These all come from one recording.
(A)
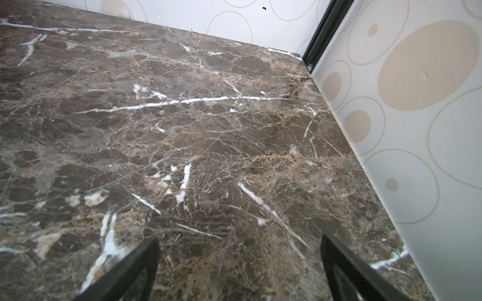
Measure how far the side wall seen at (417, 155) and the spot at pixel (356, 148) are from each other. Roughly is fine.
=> 9 cm
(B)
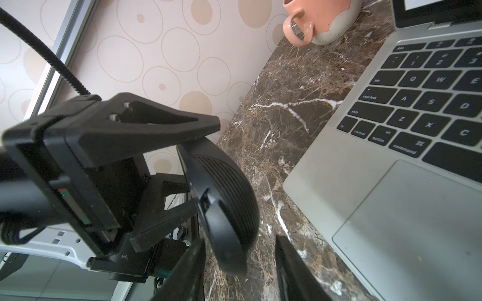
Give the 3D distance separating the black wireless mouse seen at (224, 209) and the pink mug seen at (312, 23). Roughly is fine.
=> 30 cm
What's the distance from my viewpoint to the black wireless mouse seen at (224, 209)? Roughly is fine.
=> 8 cm
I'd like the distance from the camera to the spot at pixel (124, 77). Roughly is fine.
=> 46 cm
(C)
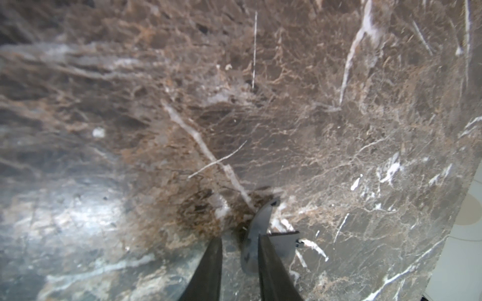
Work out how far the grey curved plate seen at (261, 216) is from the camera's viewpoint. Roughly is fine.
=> 11 cm
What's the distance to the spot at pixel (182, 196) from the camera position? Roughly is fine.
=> 9 cm
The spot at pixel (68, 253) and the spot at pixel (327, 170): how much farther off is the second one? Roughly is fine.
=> 5 cm
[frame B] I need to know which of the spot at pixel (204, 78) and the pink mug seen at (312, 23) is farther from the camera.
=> The spot at pixel (204, 78)
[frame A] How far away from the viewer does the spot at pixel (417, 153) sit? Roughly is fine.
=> 23 cm
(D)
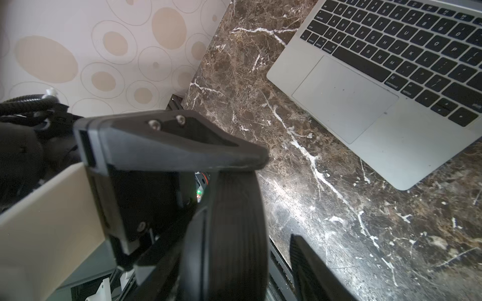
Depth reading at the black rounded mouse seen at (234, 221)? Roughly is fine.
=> 7 cm
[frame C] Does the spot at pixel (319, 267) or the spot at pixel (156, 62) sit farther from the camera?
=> The spot at pixel (319, 267)
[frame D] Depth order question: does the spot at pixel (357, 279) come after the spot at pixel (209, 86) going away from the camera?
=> No
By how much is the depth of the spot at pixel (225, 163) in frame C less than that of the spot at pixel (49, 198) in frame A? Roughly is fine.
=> 4 cm
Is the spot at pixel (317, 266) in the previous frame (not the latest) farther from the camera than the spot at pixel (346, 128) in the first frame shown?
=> No
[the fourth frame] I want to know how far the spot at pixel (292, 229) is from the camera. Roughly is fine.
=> 31 cm
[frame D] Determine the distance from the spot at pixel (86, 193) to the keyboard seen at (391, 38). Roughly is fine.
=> 39 cm
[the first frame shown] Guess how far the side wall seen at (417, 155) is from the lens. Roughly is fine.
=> 23 cm
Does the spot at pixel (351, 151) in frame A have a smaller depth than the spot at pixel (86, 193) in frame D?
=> No
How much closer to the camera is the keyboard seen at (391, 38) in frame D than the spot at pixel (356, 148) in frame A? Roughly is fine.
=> 7 cm
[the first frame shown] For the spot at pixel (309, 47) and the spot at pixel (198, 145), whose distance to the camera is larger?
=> The spot at pixel (309, 47)
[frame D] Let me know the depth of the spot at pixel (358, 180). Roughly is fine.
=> 26 cm
